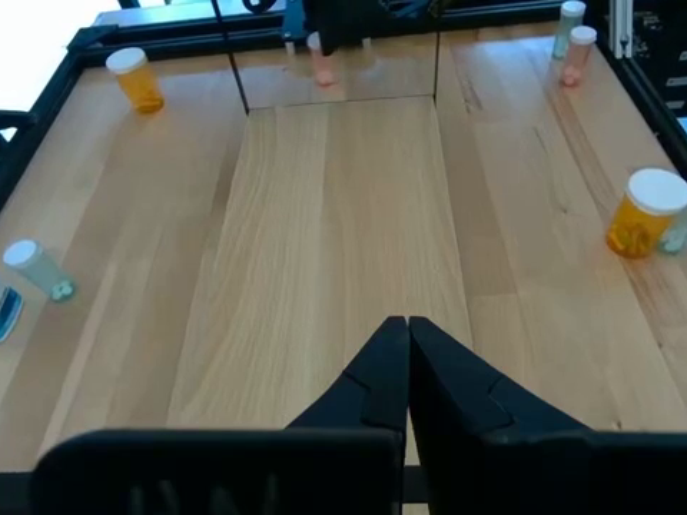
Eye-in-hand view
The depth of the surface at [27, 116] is 578 millimeters.
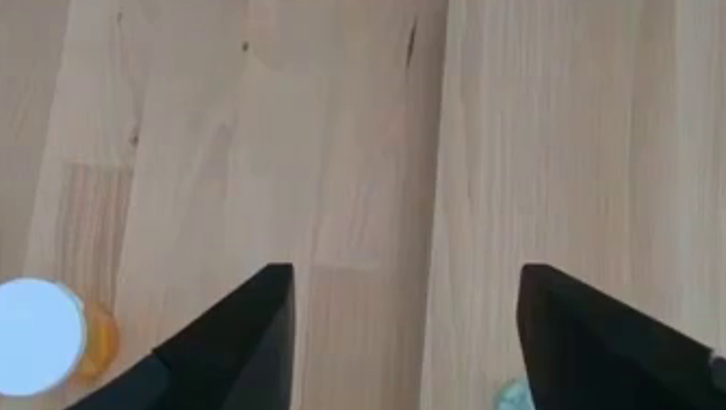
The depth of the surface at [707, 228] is 321 millimeters.
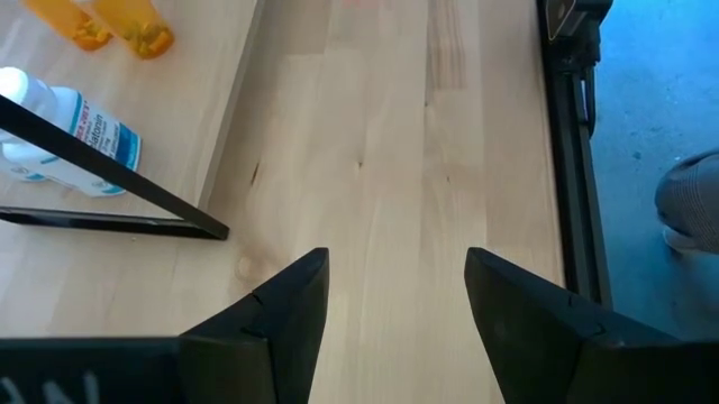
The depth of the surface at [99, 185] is 245 millimeters.
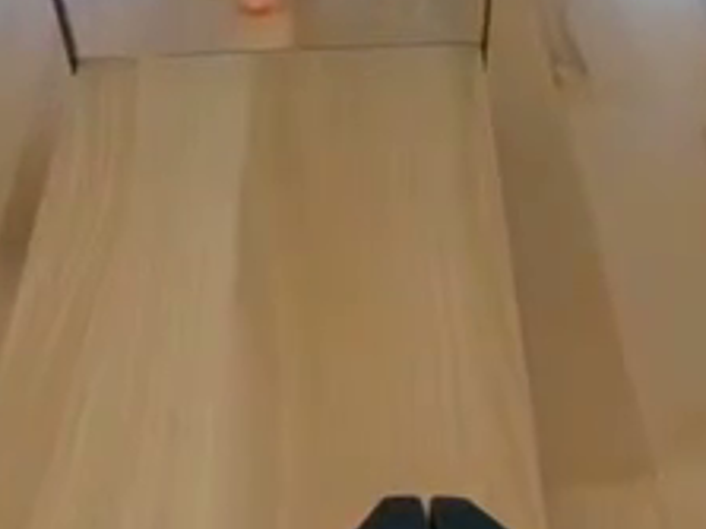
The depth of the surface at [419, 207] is 434 millimeters.
